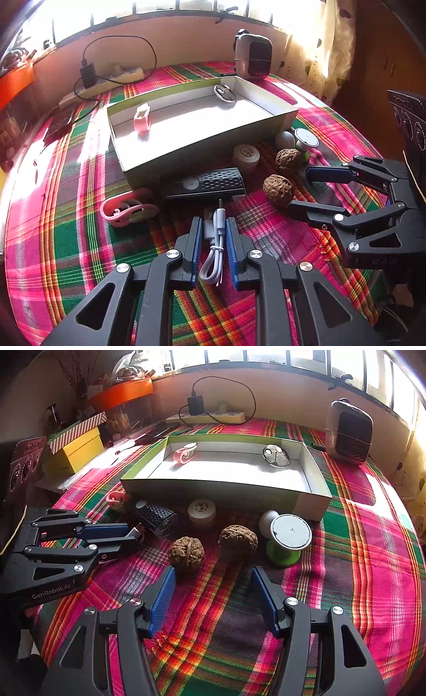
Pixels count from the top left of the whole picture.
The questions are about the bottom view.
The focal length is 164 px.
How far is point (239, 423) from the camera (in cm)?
39.8
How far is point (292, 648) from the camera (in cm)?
4.4
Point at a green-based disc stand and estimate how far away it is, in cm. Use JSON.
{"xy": [290, 536], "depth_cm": 11.1}
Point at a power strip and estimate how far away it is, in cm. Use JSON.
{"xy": [208, 419], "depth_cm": 41.8}
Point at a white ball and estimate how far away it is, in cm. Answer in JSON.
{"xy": [268, 519], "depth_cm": 13.3}
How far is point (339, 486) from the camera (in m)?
0.19
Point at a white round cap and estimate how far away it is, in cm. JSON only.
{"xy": [201, 509], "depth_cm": 15.4}
